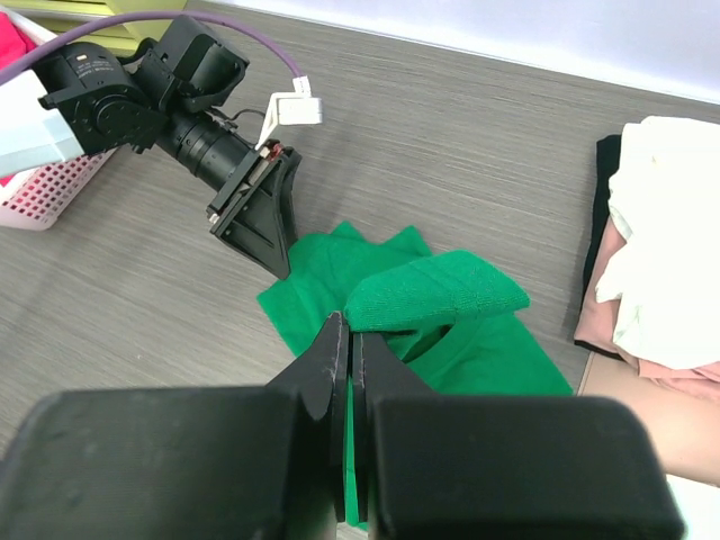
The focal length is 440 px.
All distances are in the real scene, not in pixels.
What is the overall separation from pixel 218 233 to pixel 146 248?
217mm

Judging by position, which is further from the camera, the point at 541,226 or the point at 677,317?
the point at 541,226

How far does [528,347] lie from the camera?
43.2 centimetres

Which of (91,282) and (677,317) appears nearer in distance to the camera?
(677,317)

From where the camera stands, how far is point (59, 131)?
13.10 inches

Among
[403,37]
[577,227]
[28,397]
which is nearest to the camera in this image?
[577,227]

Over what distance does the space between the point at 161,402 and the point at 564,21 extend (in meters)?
0.610

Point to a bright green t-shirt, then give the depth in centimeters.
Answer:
(439, 295), 13.7 centimeters

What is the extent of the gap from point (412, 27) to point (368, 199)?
0.263 meters

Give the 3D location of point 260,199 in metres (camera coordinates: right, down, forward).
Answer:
(-0.096, -0.066, 0.418)

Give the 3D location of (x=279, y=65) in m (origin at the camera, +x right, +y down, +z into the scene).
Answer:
(-0.119, -0.295, 0.634)

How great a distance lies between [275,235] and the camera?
43.0 centimetres

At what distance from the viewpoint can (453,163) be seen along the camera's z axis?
0.530 meters

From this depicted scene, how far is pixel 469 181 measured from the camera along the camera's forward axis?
519 millimetres

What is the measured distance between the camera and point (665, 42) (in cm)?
47.8

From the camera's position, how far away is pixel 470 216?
1.653ft

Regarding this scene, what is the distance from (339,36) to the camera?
0.633 meters
